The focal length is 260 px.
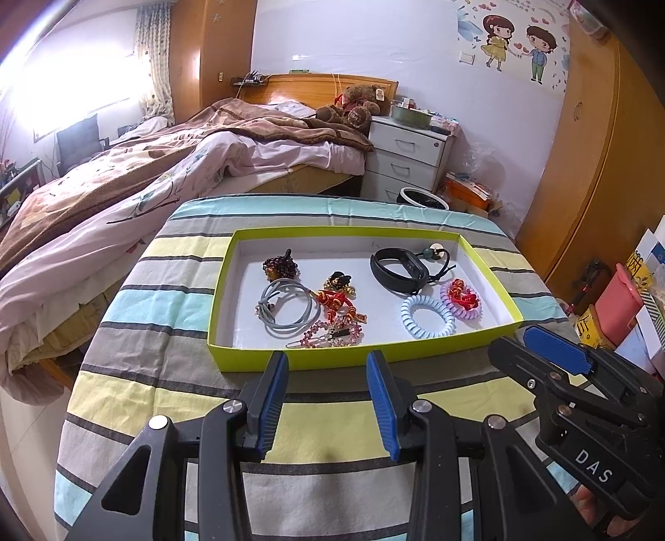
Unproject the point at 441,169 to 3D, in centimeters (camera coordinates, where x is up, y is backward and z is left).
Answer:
(63.7, -114.0, -58.6)

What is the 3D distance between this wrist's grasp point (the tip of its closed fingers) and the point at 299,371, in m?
0.06

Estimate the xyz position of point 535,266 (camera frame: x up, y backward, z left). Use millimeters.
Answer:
(110, -862, -918)

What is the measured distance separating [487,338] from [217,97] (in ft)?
8.28

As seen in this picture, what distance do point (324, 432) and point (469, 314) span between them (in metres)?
0.18

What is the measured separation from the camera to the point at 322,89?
143.8 centimetres

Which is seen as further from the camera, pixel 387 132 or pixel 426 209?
pixel 387 132

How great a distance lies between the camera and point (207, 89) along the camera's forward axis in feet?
4.91

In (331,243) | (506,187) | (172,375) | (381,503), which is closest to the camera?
(381,503)

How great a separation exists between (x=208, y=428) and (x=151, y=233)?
63.4 centimetres

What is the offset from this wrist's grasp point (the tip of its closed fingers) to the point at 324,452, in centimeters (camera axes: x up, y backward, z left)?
(-7.1, -1.2, 0.3)

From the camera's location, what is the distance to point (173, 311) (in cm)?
20.5

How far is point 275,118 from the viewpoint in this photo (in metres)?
1.10

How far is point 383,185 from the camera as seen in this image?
1275 millimetres

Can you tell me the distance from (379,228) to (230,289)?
17.6 centimetres

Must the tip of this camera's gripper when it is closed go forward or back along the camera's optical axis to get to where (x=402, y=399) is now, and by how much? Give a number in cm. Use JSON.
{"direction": "back", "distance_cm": 4.8}

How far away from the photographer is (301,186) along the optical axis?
0.97 m

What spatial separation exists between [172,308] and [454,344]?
0.832ft

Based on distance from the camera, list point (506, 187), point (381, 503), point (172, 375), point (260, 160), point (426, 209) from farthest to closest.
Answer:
point (506, 187), point (260, 160), point (426, 209), point (172, 375), point (381, 503)

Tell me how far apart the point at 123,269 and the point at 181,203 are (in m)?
0.22

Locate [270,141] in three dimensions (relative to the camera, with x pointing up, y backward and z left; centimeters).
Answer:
(58.8, -86.4, 23.3)

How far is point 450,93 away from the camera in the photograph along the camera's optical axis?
3.595 feet

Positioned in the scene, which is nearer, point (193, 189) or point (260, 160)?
point (193, 189)

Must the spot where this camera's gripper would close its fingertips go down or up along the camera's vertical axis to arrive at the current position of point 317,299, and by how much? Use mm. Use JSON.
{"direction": "up", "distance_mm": 28}

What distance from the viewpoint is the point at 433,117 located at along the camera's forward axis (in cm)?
105.5

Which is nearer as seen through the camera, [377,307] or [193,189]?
[377,307]

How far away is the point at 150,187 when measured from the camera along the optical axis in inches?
19.43
